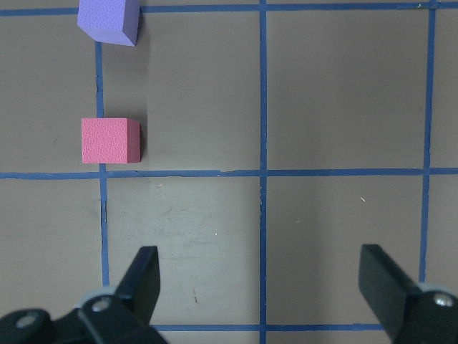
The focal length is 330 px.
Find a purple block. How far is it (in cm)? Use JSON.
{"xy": [108, 21], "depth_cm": 42.3}
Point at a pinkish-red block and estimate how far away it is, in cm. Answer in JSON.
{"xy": [109, 140], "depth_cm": 43.9}
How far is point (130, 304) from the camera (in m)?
0.109
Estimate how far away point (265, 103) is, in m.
0.490
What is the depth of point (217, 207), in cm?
50.3
